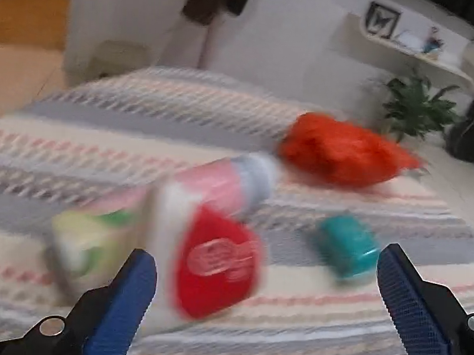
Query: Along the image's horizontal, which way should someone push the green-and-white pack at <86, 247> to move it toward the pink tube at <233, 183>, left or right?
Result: right
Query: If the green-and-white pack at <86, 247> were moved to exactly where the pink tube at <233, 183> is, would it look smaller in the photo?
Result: yes
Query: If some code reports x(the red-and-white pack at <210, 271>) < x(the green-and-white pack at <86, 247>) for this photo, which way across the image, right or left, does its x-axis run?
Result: left
